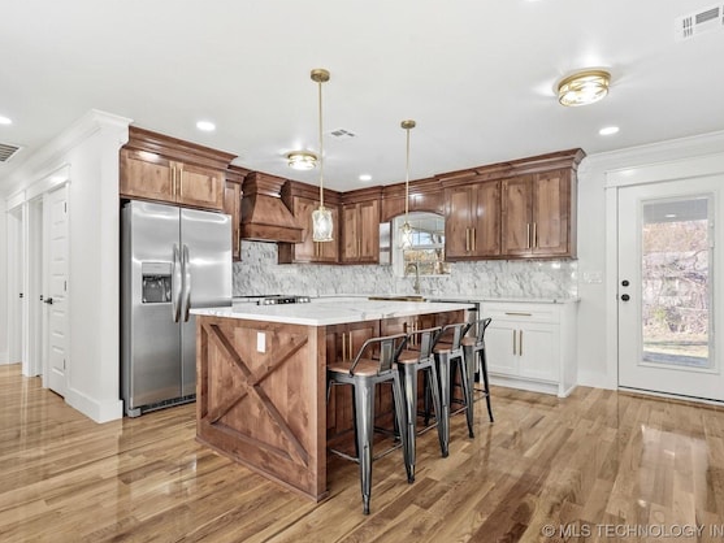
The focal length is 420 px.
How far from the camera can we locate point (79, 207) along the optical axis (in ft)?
12.5

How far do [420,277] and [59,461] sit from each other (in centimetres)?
449

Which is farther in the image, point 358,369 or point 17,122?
point 17,122

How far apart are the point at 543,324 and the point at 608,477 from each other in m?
1.96

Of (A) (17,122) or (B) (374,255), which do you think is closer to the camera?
(A) (17,122)

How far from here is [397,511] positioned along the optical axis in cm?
214

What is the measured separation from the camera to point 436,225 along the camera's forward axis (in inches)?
229

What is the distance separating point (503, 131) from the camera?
12.6 feet

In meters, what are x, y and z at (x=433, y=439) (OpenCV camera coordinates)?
(0.53, 1.25, 3.12)

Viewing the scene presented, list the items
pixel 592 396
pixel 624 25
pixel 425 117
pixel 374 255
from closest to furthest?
pixel 624 25 → pixel 425 117 → pixel 592 396 → pixel 374 255

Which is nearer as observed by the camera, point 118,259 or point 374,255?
point 118,259

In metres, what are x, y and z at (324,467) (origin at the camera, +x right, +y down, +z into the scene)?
(-0.21, 1.07, 2.30)

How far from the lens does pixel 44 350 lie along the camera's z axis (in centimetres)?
451

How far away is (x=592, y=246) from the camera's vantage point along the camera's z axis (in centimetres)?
460

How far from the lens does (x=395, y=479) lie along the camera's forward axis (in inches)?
97.4

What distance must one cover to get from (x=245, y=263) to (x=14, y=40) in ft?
11.4

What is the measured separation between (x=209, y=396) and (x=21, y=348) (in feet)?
15.0

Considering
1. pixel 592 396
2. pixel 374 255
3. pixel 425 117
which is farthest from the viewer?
pixel 374 255

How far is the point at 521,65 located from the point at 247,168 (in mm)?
3501

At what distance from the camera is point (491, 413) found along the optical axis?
141 inches

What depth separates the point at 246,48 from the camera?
2.47 meters

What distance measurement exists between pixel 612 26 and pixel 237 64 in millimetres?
2186

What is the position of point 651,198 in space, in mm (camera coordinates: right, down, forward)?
(2950, -747, 4253)
